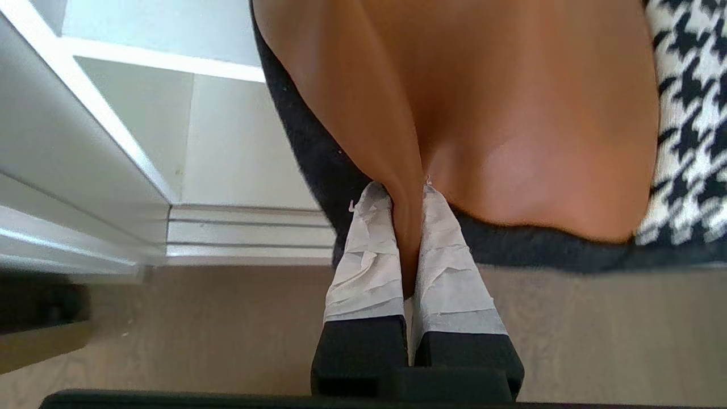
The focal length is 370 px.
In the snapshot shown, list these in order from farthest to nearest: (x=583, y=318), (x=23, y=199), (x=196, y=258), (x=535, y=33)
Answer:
1. (x=583, y=318)
2. (x=196, y=258)
3. (x=23, y=199)
4. (x=535, y=33)

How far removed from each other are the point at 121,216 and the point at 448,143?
42.8 centimetres

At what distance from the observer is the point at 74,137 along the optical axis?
30.5 centimetres

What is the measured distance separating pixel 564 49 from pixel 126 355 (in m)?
0.80

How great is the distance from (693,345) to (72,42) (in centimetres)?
156.7

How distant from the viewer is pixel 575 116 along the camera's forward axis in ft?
0.52

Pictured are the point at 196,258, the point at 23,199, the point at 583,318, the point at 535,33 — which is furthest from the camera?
the point at 583,318

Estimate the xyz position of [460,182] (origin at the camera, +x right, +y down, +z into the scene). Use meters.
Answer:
(0.040, -0.011, 0.154)

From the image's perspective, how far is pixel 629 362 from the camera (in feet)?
3.37

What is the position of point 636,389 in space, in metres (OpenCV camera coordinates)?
(0.757, 0.501, 1.015)

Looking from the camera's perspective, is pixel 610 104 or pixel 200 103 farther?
pixel 200 103

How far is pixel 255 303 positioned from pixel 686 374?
1.26m

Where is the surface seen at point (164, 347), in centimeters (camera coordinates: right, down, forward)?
(-37.1, 25.8, 68.2)

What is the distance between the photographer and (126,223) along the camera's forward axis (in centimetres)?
45.2

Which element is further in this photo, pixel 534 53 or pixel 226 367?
pixel 226 367

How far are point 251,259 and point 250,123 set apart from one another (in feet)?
0.88

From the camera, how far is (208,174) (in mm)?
685

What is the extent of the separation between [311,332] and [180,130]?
46.1 cm

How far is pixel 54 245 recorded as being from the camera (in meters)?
0.33

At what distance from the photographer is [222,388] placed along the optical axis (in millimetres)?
698

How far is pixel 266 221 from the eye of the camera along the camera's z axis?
70.5cm

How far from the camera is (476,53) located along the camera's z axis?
142 millimetres

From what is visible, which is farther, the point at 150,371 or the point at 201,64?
the point at 150,371
